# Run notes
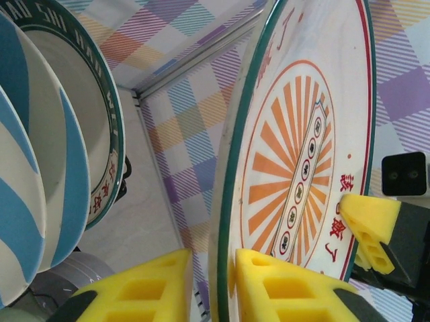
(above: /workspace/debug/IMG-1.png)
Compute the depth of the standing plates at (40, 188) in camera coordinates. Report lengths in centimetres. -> 12.7 centimeters.
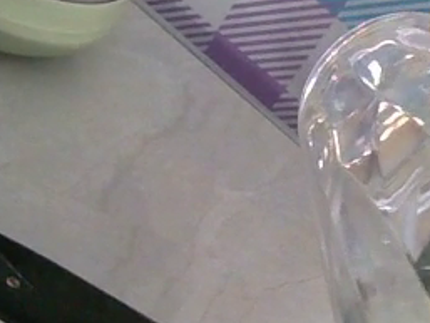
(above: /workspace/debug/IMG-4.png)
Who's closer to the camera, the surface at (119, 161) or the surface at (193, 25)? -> The surface at (119, 161).
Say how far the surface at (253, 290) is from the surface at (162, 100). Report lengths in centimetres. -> 17.3 centimeters.
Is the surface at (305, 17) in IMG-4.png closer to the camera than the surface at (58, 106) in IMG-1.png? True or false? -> False.
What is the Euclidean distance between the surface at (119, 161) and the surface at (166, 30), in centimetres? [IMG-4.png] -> 18.7 centimeters.
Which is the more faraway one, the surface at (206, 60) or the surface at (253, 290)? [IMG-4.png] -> The surface at (206, 60).
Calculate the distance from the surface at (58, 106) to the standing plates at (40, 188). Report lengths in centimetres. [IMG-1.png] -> 4.5 centimeters.
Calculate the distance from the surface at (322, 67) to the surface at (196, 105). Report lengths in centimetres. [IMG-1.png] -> 69.2 centimeters.
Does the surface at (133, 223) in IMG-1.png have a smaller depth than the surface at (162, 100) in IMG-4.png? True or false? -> False.
